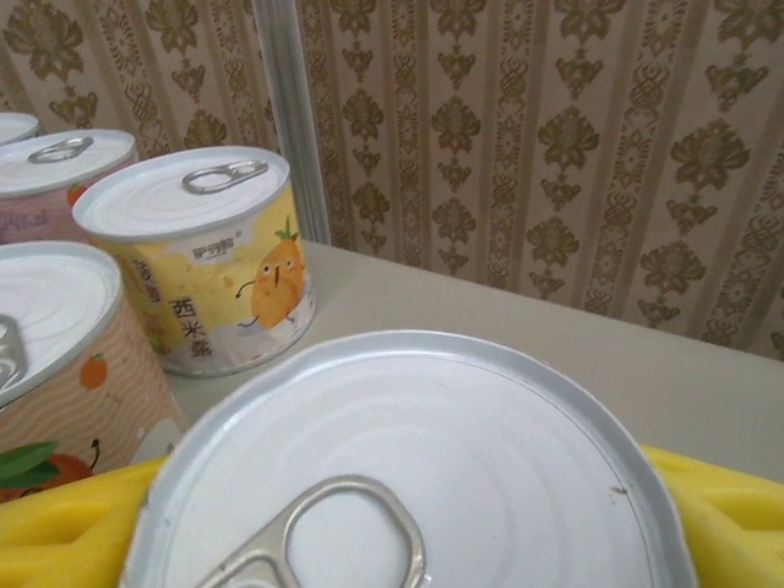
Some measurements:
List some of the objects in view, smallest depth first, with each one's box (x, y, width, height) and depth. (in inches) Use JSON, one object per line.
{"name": "orange tin can", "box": [0, 241, 185, 261], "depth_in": 4.2}
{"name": "yellow tin can", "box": [74, 147, 241, 229], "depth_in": 5.9}
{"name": "pink tin can", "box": [0, 130, 138, 115], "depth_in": 7.5}

